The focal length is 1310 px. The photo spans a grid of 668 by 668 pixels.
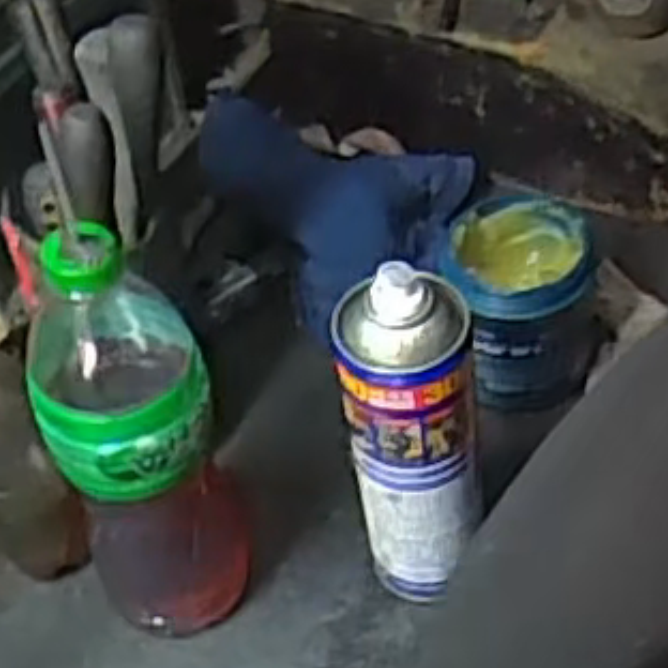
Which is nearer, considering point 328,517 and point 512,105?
point 328,517

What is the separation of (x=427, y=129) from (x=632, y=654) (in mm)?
565

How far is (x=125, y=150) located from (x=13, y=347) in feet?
0.71

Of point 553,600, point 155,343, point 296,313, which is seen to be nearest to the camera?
point 553,600

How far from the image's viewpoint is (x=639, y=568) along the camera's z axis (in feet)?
1.53

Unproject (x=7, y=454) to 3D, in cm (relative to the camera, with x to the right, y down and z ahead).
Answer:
(-16.9, 6.3, 69.4)

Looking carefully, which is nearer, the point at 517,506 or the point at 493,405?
the point at 517,506

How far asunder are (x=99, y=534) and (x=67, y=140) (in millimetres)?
196

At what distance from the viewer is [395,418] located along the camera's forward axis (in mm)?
606

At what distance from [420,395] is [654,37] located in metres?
0.41

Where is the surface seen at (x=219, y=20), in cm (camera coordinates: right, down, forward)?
(-8.6, -23.9, 103.5)

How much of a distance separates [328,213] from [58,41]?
227 millimetres

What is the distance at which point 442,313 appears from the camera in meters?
0.59

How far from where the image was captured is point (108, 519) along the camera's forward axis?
2.172 ft

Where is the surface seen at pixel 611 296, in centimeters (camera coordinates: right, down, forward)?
(18.1, -2.5, 84.7)

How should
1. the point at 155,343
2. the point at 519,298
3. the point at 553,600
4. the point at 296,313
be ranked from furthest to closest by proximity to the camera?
1. the point at 296,313
2. the point at 519,298
3. the point at 155,343
4. the point at 553,600

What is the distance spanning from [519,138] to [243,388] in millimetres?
258

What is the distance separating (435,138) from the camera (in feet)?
3.17

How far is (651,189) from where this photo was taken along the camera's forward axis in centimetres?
88.0

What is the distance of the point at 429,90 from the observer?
36.63 inches

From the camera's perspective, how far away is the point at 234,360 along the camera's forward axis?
872mm

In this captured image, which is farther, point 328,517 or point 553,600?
point 328,517

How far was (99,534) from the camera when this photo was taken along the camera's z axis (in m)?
0.67
